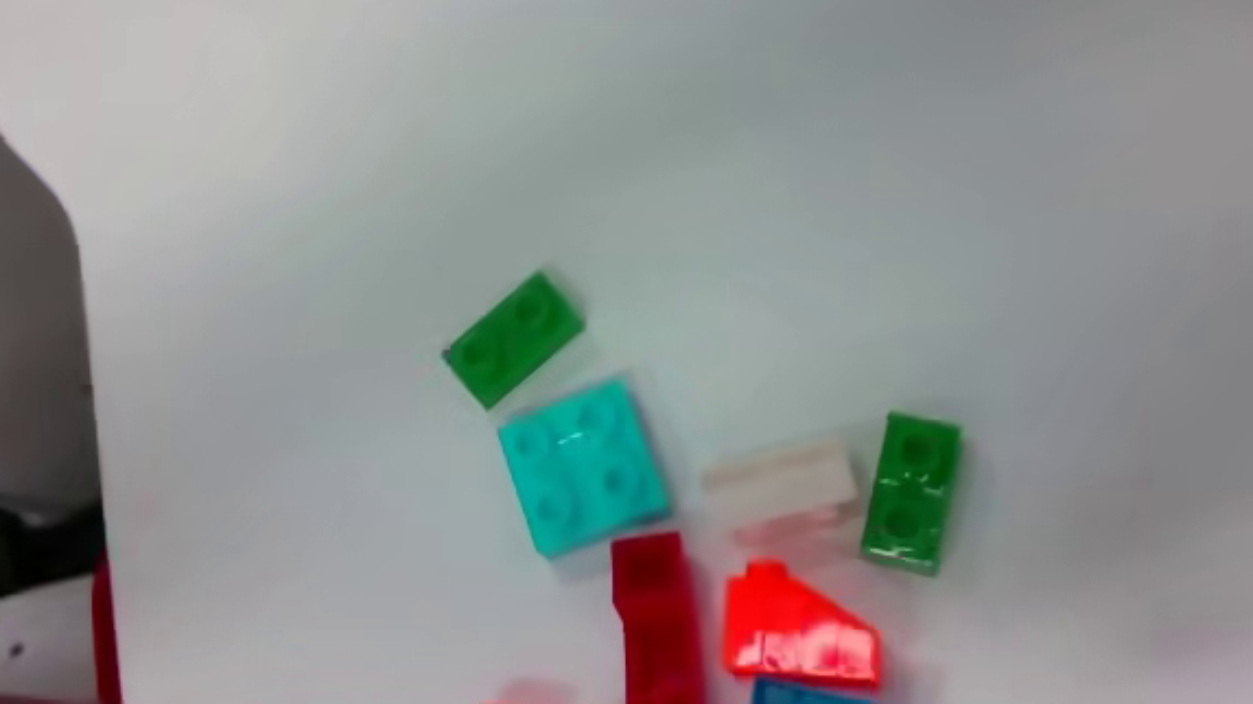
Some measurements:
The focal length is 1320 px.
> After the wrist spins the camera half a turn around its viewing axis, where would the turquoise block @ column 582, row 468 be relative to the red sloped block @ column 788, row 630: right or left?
right
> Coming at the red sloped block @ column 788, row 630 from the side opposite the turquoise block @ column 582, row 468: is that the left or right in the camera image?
right
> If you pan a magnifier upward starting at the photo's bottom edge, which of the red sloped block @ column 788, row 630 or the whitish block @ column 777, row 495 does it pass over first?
the red sloped block
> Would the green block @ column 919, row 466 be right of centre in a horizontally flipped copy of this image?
no
